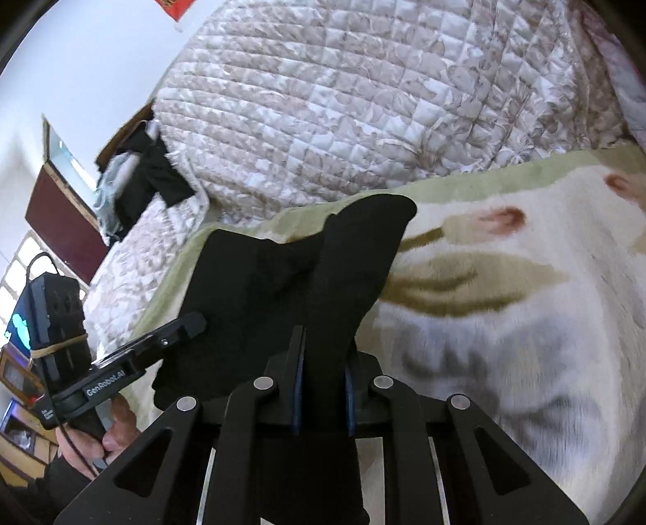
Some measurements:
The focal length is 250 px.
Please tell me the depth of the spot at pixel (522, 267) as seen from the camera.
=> 161 mm
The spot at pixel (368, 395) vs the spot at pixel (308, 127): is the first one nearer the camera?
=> yes
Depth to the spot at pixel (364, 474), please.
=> 130 mm
